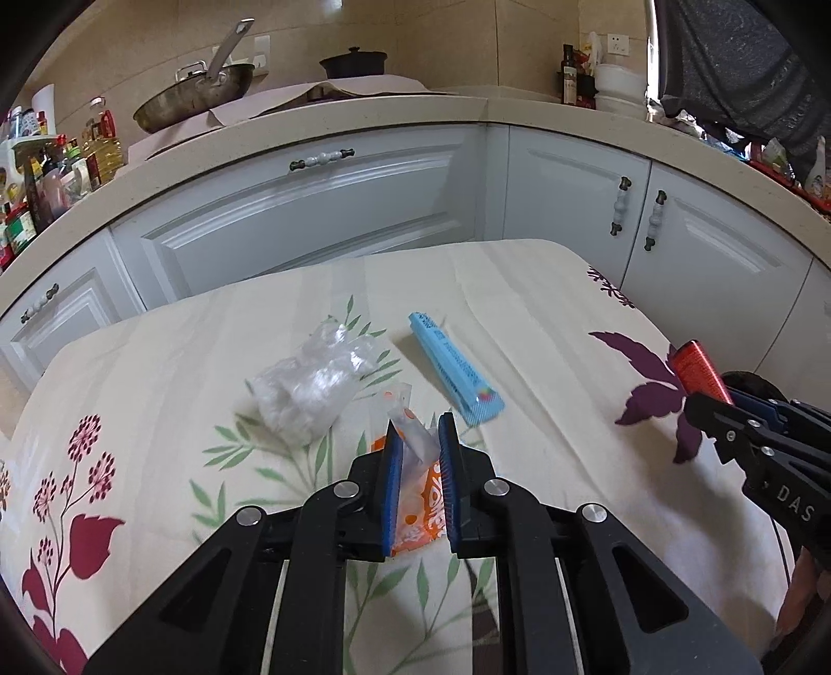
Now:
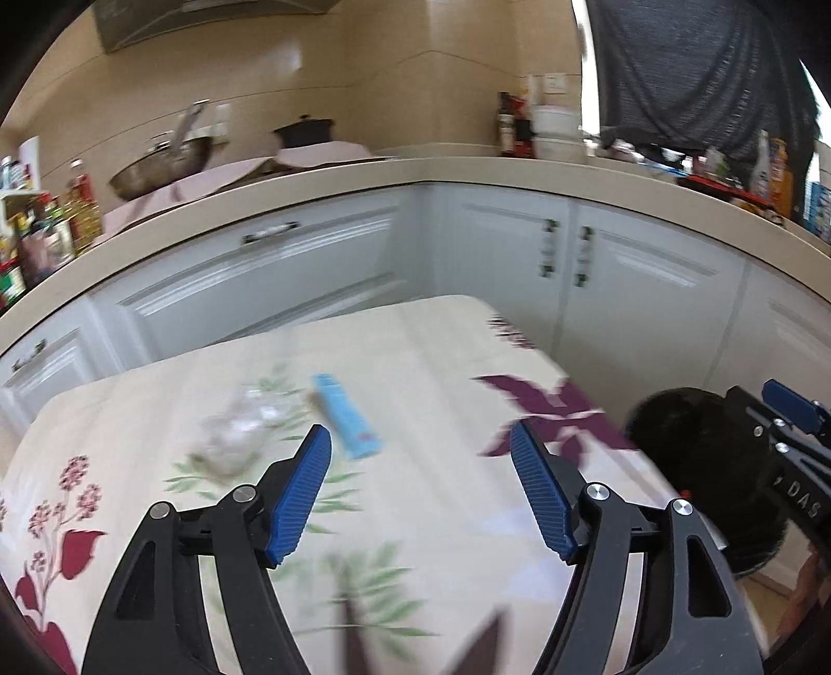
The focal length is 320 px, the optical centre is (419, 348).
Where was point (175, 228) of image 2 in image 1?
[212, 152]
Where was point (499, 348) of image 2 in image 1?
[607, 303]
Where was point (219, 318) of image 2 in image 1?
[258, 251]
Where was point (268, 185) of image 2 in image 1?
[320, 109]
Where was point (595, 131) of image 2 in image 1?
[656, 99]
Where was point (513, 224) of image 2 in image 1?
[584, 176]
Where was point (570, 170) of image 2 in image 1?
[648, 130]
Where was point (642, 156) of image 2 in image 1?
[704, 132]
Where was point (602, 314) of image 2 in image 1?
[667, 283]
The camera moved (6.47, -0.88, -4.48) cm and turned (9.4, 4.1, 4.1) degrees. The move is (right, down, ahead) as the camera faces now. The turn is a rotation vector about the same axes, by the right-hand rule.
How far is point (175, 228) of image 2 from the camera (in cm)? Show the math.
Same point in image 1: (212, 152)
Lens distortion: too large to triangulate
Depth by eye ≈ 40.6 cm
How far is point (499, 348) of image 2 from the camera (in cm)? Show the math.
Same point in image 1: (607, 303)
Lens distortion: too large to triangulate
Depth by eye ≈ 30.3 cm
